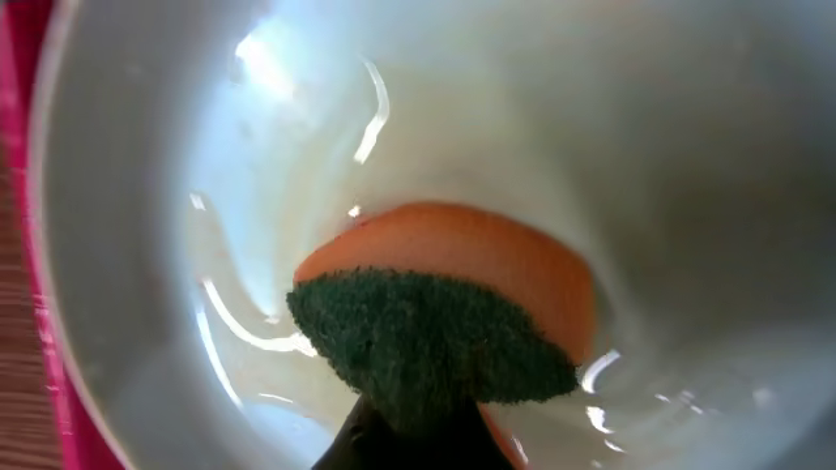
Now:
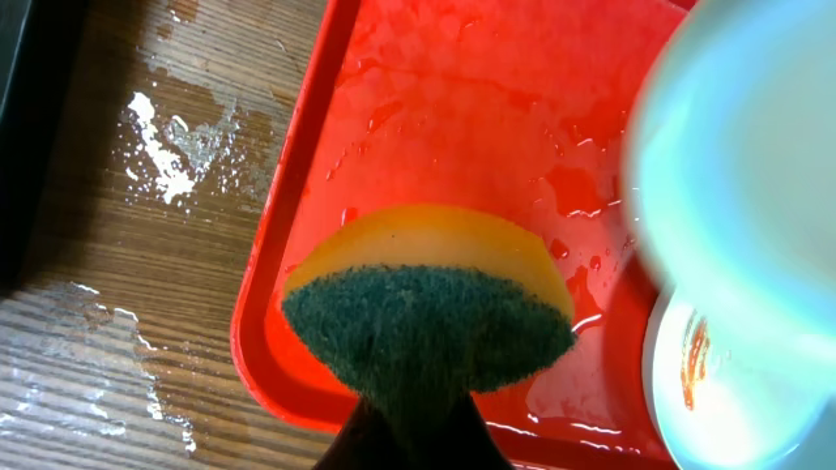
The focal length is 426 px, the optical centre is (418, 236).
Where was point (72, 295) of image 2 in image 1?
out of view
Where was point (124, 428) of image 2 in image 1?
out of view
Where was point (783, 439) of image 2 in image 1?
out of view
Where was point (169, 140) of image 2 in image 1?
out of view
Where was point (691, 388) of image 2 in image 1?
out of view
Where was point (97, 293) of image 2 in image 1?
out of view
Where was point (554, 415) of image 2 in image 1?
out of view
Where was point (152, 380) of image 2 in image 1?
out of view
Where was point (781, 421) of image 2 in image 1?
out of view
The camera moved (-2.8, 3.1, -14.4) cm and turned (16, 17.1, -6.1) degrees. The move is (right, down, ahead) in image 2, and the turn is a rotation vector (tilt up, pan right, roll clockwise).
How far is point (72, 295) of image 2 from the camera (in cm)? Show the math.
In image 1: out of view, so can't triangulate
Depth ~ 19.8 cm
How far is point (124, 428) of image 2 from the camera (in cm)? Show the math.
In image 1: out of view, so can't triangulate
Depth ~ 20.6 cm
